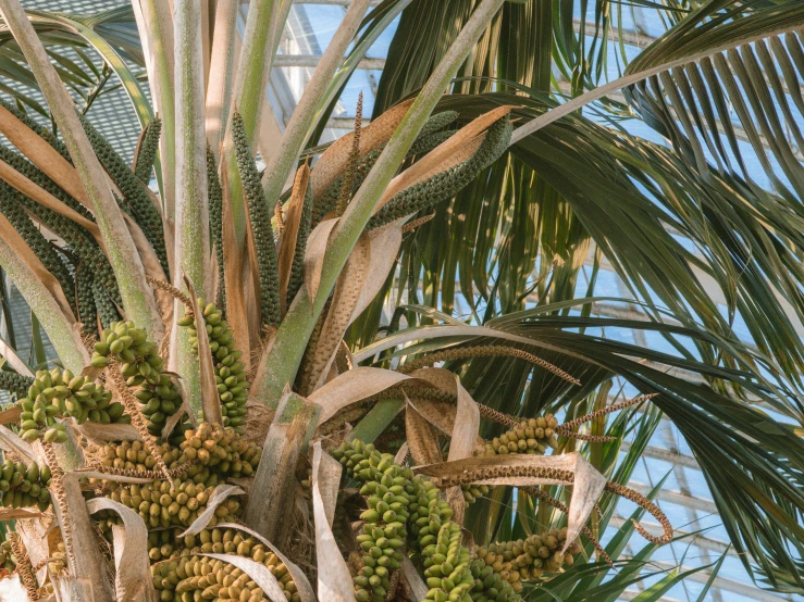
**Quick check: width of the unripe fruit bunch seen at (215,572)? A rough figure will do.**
0.1 m

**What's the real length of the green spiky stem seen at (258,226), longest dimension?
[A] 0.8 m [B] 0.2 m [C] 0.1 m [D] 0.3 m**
D

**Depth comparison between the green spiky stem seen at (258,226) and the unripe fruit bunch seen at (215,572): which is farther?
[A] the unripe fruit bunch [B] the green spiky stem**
B

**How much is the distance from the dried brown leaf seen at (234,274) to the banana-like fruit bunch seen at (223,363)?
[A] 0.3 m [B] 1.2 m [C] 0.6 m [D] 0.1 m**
A

